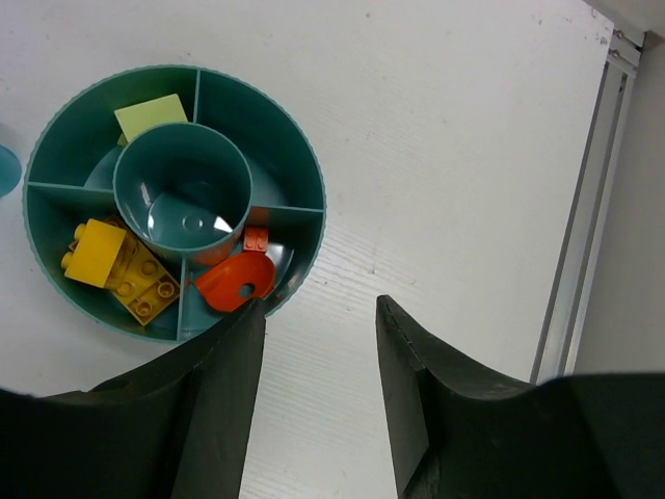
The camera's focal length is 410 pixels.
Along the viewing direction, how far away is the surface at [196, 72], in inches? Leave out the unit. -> 9
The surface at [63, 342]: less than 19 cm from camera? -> No.
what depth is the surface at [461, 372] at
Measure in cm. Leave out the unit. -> 8
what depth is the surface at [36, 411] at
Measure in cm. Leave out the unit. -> 4
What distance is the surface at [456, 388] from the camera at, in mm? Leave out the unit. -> 66
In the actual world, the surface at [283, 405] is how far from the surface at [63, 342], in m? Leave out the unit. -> 0.16
